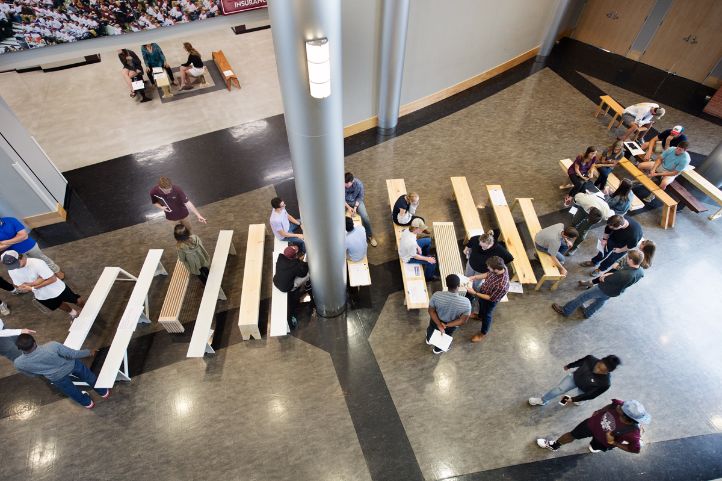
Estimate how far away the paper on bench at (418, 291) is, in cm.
532.4
